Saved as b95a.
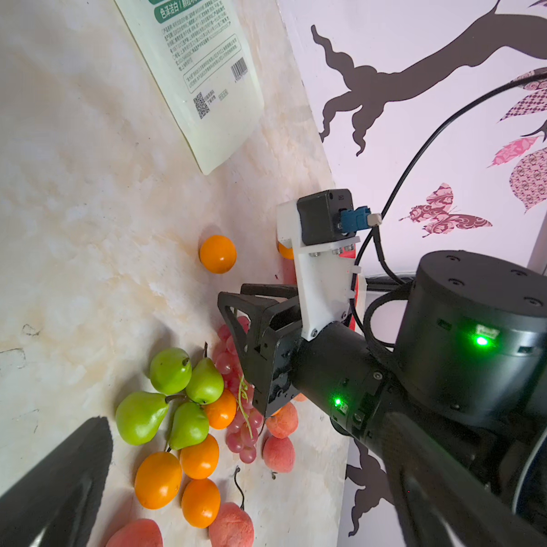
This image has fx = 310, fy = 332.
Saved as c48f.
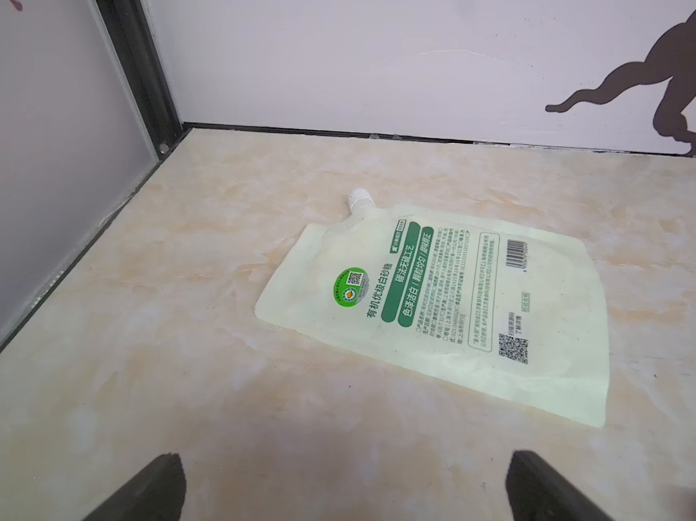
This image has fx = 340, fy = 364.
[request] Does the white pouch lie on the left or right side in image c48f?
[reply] right
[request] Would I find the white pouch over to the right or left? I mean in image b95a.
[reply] left
